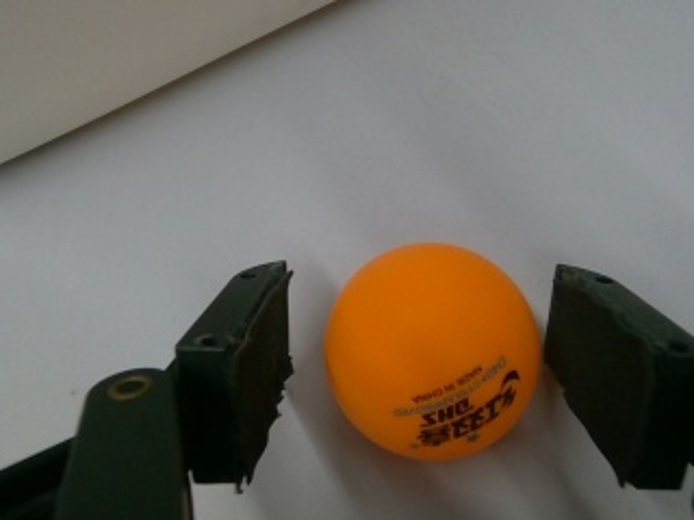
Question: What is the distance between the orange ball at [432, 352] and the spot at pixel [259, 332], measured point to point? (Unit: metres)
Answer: 0.027

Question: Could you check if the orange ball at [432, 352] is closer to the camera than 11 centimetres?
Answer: Yep

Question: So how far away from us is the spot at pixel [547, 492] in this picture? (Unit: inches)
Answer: 3.7

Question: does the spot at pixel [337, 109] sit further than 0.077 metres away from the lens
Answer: Yep

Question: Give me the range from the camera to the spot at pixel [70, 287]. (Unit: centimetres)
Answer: 12.6

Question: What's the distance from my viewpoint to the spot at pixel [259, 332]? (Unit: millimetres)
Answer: 75

